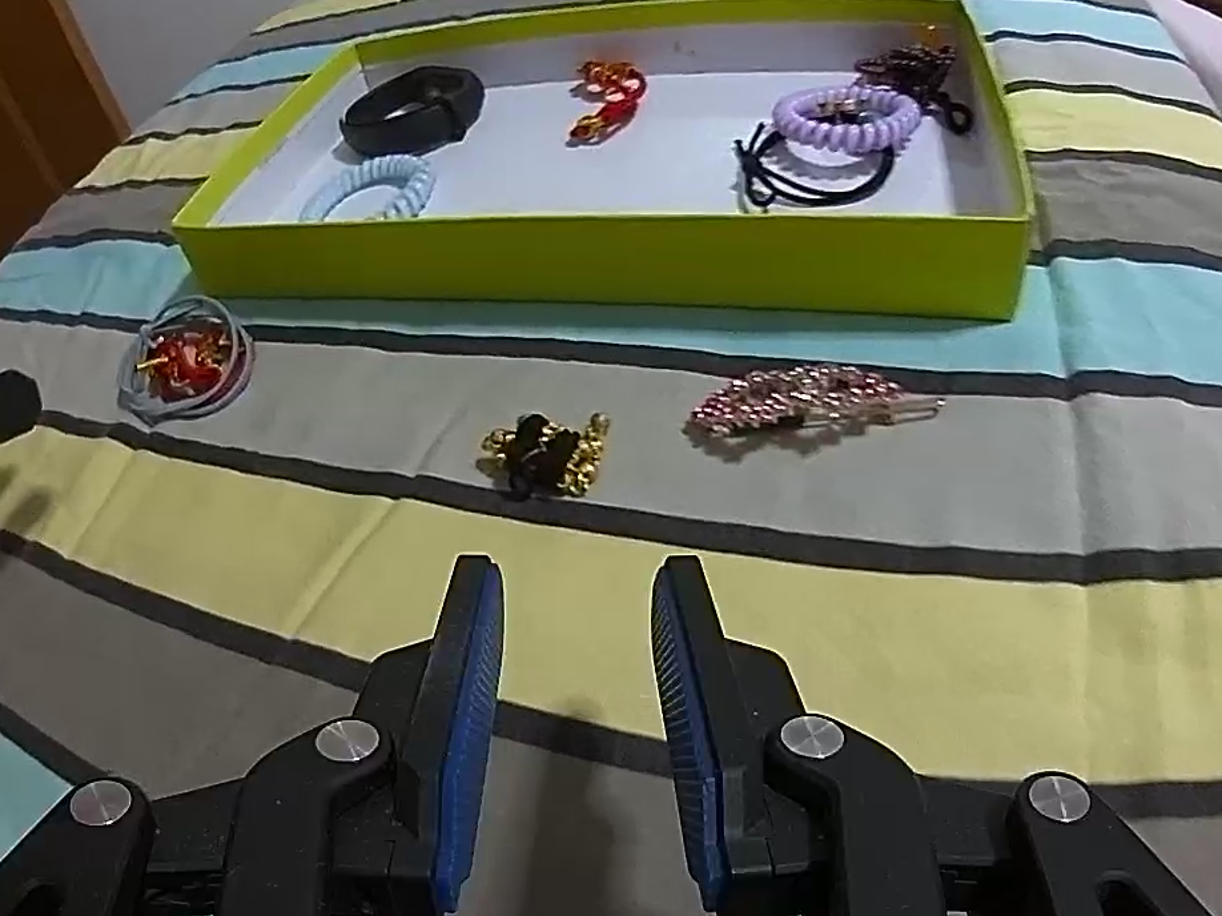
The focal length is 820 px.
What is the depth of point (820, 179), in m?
0.254
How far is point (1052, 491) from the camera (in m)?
0.162
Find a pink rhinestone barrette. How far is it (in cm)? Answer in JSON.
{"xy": [800, 400], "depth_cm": 19.5}
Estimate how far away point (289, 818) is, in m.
0.065
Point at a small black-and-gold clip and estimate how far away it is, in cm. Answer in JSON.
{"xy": [547, 453], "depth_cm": 19.6}
